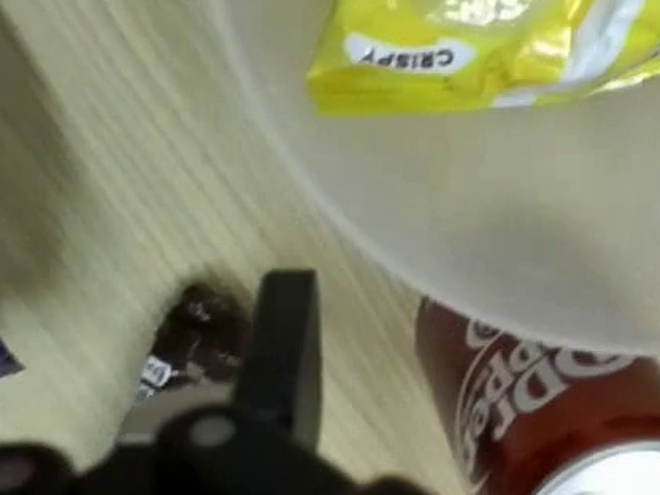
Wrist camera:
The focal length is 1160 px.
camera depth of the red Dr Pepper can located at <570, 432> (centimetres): 24.2
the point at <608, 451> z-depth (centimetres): 23.6
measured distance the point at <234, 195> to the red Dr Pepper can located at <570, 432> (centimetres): 11.4
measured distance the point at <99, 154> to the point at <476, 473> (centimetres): 12.5
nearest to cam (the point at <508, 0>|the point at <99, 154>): point at <508, 0>
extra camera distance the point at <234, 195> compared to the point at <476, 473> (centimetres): 4.9
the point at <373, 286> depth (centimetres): 32.7
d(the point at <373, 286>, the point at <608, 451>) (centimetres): 10.6
